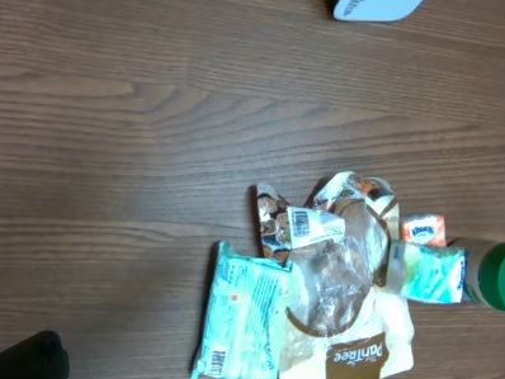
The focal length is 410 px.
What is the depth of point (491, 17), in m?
0.475
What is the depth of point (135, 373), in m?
0.361
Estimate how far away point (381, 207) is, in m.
0.398
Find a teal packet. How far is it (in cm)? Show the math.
Location: (237, 358)
Edge pixels: (207, 311), (284, 328)
Size in pixels = √((284 - 207)² + (328 - 311)²) = 79 px
Actual size ≈ 7.1 cm
Distance from the camera = focal length × actual size / size in pixels = 410 × 7.1 / 79 = 36.8 cm
